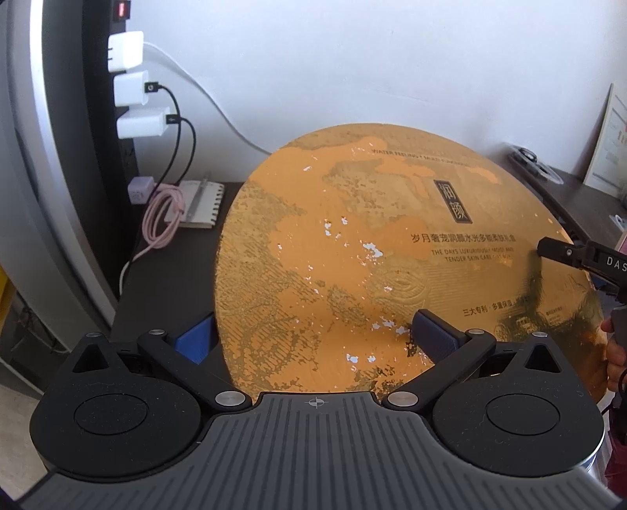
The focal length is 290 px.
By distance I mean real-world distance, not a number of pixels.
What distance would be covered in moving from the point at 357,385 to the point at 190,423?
81mm

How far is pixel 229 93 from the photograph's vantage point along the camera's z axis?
14.81 inches

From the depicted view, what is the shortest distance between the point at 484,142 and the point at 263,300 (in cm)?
56.5

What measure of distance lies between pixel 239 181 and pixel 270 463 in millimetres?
487

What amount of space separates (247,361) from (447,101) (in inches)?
19.95

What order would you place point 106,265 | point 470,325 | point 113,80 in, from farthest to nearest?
point 106,265, point 113,80, point 470,325

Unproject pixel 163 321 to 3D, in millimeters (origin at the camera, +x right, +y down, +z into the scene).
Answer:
(-168, 82, 275)

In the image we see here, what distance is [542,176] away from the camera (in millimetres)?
446

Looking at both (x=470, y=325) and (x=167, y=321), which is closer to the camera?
(x=470, y=325)

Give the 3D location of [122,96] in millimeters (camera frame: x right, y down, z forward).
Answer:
(-231, -174, 252)

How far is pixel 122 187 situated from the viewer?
0.33m

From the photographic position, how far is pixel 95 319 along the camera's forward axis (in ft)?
1.17

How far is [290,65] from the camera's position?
1.196ft

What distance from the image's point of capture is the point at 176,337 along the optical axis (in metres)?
0.09

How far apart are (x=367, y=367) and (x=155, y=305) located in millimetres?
265

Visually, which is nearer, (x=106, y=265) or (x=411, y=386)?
(x=411, y=386)

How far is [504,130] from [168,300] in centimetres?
65.0

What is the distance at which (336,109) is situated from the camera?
42.5 centimetres

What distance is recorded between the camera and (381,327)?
0.13 metres

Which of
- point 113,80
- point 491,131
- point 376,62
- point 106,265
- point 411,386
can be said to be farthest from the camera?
point 491,131

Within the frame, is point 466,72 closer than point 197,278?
No

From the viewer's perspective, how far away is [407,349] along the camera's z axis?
130mm

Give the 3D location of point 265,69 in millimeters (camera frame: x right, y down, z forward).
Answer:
(-77, -253, 362)
